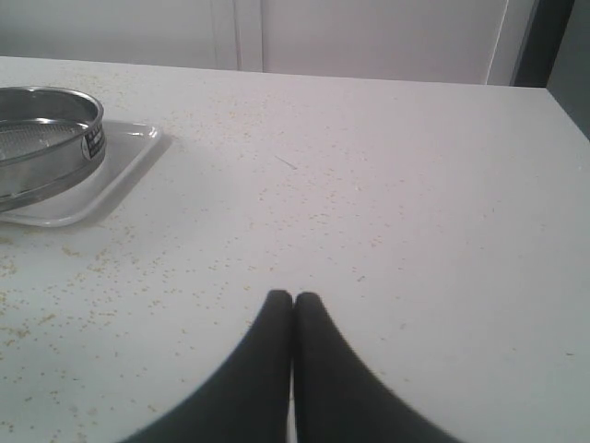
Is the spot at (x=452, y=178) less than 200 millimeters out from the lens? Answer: No.
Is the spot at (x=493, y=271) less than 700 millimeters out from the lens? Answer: Yes.
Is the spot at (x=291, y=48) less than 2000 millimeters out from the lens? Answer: Yes.
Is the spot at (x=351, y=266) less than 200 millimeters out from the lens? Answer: No.
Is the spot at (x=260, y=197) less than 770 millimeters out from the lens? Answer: Yes.
